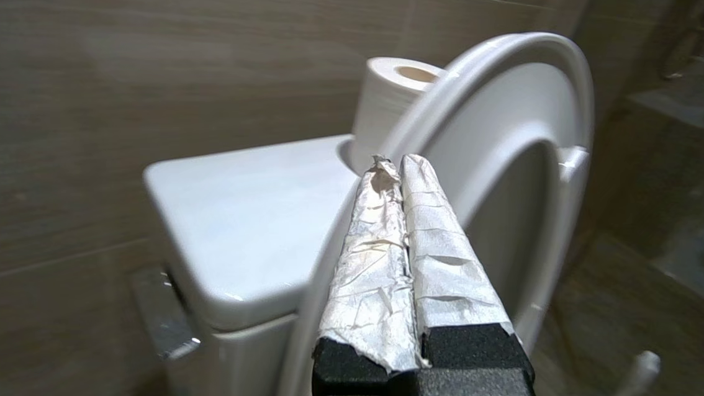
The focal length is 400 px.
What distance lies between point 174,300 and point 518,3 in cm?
67.1

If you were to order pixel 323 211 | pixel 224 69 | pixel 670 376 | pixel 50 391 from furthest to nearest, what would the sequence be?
pixel 670 376 → pixel 50 391 → pixel 224 69 → pixel 323 211

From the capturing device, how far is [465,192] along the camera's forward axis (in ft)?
0.866

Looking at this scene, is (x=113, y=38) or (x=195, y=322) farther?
(x=113, y=38)

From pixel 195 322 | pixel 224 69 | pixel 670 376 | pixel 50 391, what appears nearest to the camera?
pixel 195 322

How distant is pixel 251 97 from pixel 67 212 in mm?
234

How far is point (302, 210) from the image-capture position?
33.2cm

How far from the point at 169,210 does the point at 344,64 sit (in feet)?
1.036

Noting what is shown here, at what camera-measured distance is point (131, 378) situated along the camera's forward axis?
646mm

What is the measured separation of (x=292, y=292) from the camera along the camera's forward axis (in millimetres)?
264

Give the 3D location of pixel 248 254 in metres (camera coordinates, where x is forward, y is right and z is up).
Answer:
(0.278, -0.072, -0.038)

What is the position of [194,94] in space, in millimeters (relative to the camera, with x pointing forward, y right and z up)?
(434, -171, 113)

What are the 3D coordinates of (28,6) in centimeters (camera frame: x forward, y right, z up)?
(31.2, -25.2, 14.9)

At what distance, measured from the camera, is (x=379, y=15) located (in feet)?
1.664

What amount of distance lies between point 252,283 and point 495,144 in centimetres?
18.5

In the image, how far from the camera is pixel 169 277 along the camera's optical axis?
30.0 cm

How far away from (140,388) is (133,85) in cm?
52.5

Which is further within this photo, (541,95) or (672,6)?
(672,6)

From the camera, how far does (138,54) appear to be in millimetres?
379

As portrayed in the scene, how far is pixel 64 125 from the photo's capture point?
38.0 centimetres

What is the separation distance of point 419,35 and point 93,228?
0.486 m

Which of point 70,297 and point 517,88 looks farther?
point 70,297

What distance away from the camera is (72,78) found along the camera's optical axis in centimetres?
36.0
